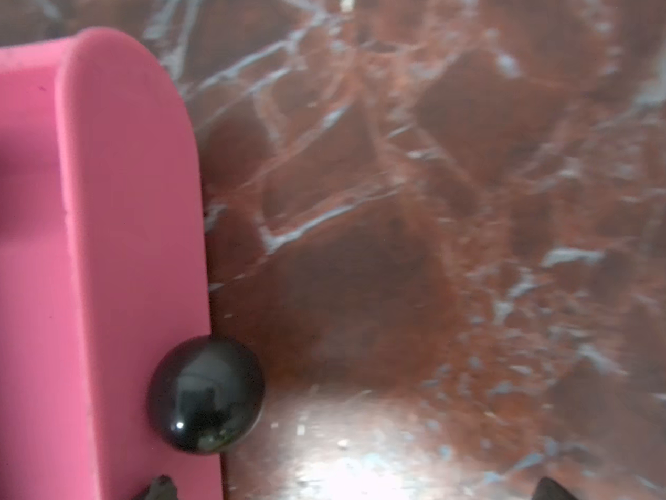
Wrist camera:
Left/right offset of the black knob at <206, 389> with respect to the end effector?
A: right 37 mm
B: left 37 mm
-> B
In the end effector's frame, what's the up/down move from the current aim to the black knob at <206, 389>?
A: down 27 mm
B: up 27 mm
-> B
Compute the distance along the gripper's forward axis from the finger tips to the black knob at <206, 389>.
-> 7 mm
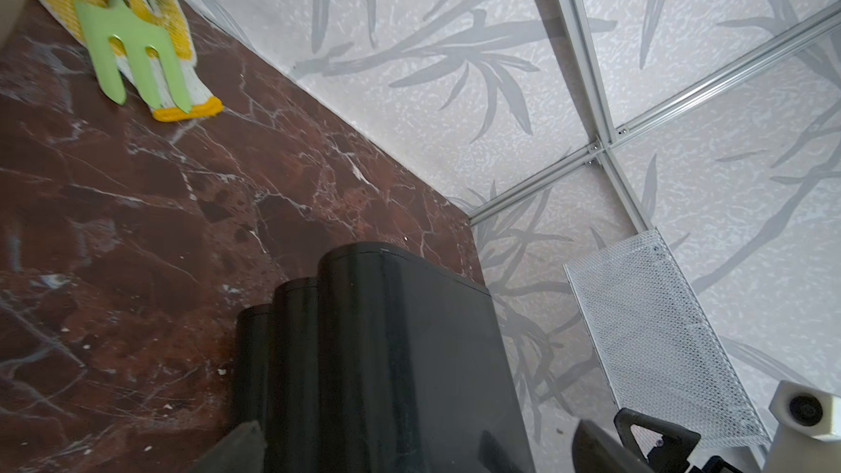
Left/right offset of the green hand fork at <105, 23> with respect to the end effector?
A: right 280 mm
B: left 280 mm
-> B
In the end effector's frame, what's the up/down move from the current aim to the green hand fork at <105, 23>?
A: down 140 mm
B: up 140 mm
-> B
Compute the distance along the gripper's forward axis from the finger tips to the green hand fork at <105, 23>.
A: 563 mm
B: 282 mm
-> B
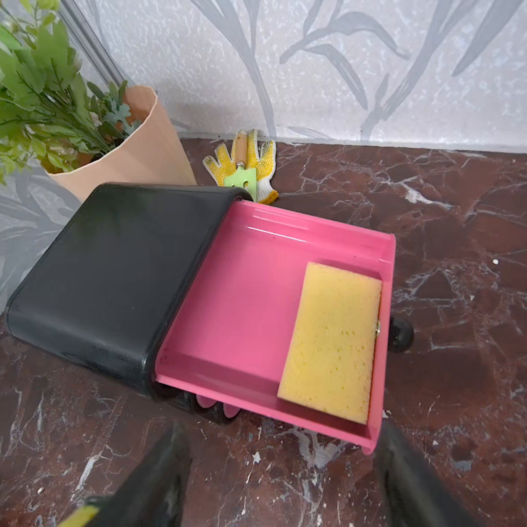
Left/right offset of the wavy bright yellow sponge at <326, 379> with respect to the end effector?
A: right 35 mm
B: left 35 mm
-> A
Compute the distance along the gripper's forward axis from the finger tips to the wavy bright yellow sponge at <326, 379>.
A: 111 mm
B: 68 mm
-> A
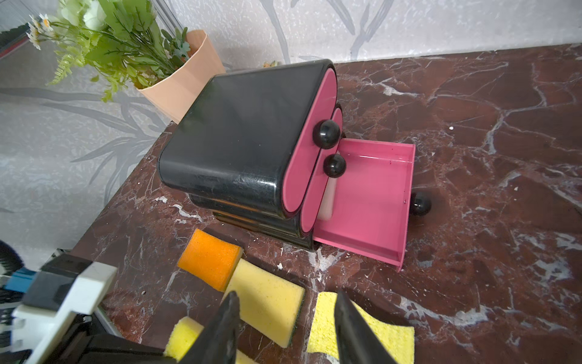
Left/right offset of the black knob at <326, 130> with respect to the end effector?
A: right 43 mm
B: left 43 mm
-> A
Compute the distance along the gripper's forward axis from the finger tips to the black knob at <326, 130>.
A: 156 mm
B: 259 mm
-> A
